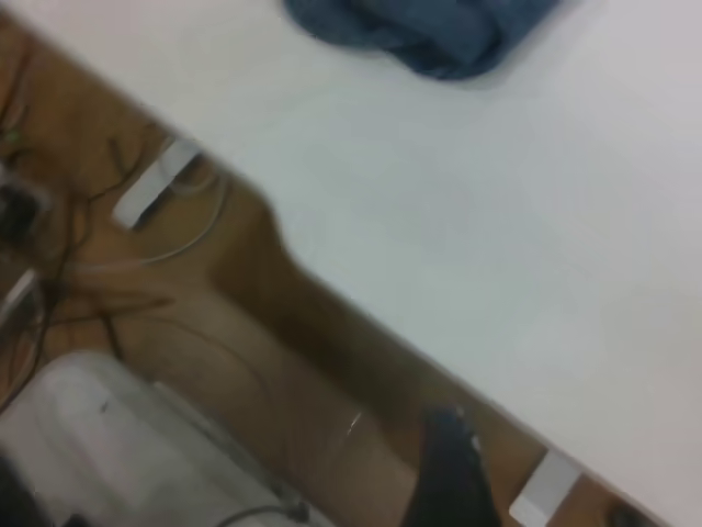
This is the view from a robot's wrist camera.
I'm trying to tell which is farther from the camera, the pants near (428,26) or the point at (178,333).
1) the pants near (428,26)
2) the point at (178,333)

2

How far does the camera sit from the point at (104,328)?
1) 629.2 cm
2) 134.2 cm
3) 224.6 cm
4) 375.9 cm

2

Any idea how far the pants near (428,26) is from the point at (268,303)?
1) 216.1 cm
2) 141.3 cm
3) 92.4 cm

3

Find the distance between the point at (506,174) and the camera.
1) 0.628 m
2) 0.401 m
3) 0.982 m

2

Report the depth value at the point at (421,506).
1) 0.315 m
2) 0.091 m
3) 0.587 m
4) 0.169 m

2

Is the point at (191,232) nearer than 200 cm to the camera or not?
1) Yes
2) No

1

